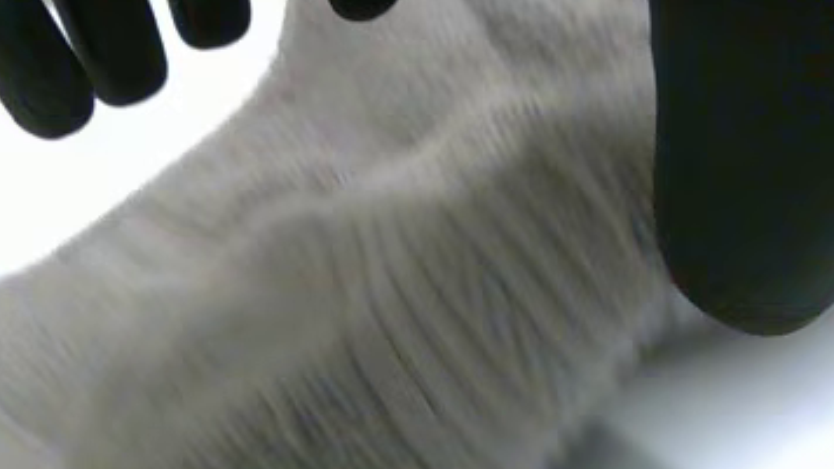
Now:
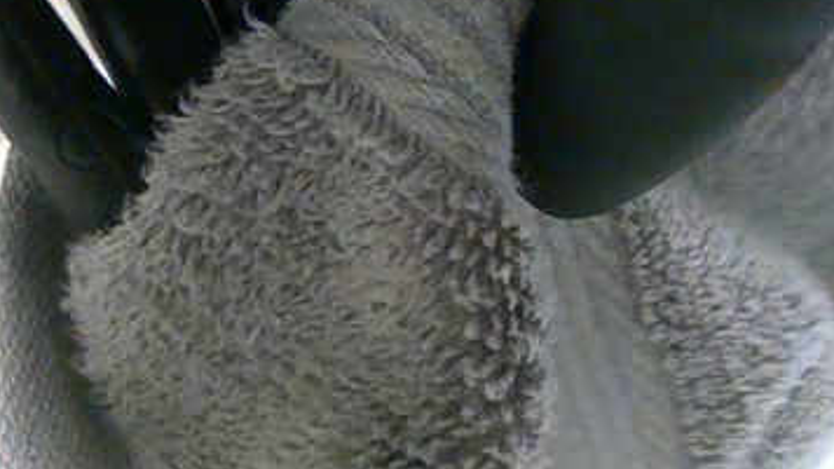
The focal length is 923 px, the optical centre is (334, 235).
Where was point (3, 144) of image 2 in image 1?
hidden
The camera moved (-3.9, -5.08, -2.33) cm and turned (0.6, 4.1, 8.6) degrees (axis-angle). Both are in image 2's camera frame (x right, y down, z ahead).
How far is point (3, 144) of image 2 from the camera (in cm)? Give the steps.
Same point in image 1: hidden, so can't triangulate
Depth ~ 66.0 cm
